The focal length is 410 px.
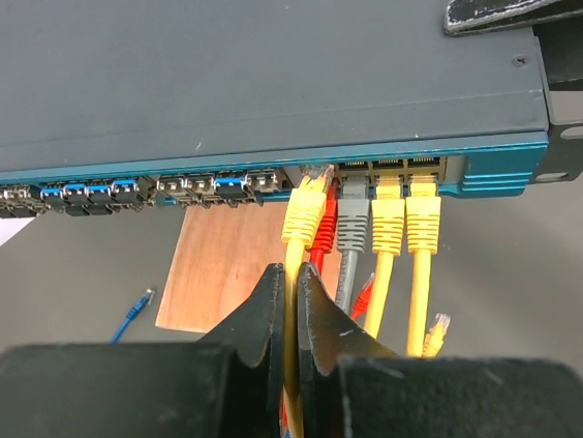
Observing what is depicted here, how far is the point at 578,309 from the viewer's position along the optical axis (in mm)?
375

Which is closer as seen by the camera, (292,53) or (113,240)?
(292,53)

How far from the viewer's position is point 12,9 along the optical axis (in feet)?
0.869

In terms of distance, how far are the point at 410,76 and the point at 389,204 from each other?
0.051 m

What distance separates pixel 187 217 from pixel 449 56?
0.423 m

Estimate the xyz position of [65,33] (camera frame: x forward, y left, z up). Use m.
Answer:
(0.238, 0.135, 0.110)

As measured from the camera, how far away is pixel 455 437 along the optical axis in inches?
1.15

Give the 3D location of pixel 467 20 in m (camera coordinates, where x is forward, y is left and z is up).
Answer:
(0.155, -0.068, 0.077)

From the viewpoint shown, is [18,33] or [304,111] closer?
[304,111]

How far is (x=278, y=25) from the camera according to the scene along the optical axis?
7.53 inches

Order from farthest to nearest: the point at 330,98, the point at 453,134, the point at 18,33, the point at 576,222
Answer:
the point at 576,222, the point at 18,33, the point at 330,98, the point at 453,134

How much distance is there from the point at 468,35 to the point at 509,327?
0.316m

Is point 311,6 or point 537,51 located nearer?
point 537,51

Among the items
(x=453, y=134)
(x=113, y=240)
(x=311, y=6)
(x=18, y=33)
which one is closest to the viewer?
(x=453, y=134)

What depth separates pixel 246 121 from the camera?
0.173m

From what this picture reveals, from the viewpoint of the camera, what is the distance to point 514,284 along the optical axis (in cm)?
39.9

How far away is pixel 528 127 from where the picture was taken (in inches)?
5.43

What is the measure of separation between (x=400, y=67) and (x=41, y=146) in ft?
0.583

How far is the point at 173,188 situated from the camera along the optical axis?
0.184 m

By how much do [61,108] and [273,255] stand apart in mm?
295

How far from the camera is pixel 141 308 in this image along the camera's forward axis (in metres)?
0.493

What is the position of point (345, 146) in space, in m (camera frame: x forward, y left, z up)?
(0.156, -0.021, 0.028)

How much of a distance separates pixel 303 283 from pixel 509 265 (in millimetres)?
361
